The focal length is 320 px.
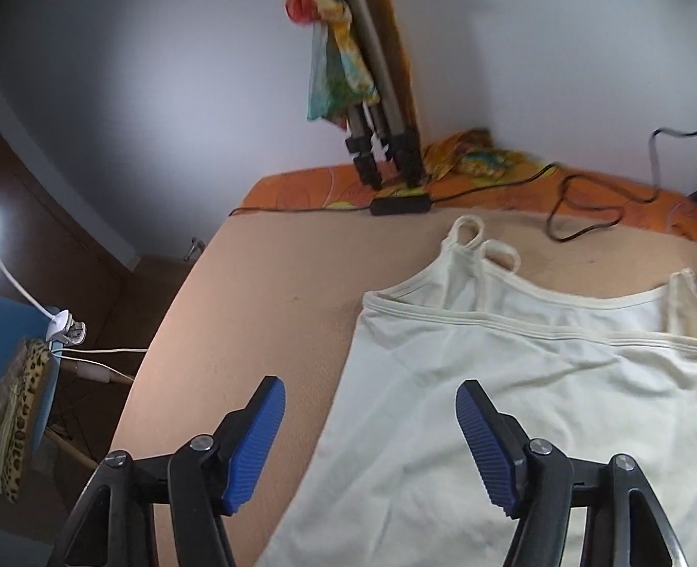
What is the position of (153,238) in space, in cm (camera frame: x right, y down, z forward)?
(-74.6, -17.7, 103.9)

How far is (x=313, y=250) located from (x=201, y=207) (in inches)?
19.77

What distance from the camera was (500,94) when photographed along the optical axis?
0.265m

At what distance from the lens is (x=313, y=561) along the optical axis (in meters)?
0.159

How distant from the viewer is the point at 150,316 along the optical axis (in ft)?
3.355

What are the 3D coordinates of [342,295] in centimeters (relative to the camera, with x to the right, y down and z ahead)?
(-0.6, 1.1, 30.2)

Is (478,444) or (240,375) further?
(240,375)

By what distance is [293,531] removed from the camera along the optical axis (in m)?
0.178

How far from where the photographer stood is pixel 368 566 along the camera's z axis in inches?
5.85

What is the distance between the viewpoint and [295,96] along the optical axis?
0.367m

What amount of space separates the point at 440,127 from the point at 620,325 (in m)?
0.288

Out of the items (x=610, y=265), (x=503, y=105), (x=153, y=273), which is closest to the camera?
(x=610, y=265)

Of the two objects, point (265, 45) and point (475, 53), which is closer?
point (475, 53)

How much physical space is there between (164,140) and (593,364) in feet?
2.493

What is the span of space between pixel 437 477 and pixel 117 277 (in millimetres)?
1581

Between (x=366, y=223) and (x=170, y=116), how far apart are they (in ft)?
1.474

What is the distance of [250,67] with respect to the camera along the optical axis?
0.343m

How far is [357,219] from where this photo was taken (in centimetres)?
36.2

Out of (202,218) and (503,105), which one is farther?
(202,218)

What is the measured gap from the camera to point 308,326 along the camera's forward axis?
294mm

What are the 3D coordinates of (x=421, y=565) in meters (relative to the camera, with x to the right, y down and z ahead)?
(0.044, 0.180, 0.139)

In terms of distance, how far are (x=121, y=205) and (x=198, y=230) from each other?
430 millimetres

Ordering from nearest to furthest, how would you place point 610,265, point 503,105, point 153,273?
1. point 610,265
2. point 503,105
3. point 153,273
